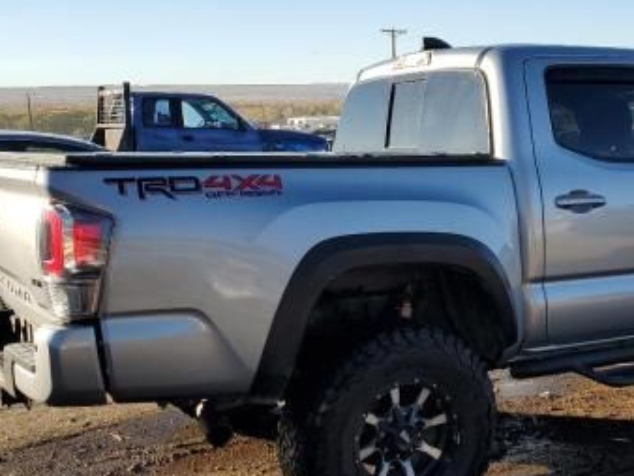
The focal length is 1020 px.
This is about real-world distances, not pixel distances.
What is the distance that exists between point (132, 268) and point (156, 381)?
1.37 feet

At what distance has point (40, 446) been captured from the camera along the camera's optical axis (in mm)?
5477

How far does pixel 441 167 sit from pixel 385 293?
59cm

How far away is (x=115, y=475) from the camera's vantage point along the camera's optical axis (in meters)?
5.04

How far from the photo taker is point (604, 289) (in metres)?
4.53

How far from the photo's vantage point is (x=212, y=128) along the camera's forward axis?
18209 millimetres

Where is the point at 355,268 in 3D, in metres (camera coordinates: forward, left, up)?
(3.99, -0.15, -0.12)

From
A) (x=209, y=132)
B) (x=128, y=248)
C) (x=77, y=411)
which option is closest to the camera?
(x=128, y=248)

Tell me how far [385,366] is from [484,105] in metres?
1.34

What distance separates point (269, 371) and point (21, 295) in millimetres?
1062

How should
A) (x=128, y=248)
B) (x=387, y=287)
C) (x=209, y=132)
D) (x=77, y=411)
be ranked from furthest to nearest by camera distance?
1. (x=209, y=132)
2. (x=77, y=411)
3. (x=387, y=287)
4. (x=128, y=248)

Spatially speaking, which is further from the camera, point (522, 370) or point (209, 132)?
point (209, 132)

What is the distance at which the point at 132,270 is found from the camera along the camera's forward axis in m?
3.55

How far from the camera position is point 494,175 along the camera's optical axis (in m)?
4.26

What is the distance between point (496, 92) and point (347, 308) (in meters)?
1.17

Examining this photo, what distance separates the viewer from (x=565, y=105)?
4.62 m

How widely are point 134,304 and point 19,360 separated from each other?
590mm

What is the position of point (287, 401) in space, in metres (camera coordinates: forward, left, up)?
(4.00, 0.11, -0.64)

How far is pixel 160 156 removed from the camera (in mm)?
3618

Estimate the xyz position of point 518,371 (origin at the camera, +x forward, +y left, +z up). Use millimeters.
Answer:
(4528, -913, -608)

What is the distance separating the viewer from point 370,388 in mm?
3900

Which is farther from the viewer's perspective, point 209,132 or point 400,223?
point 209,132

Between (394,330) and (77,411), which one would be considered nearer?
(394,330)
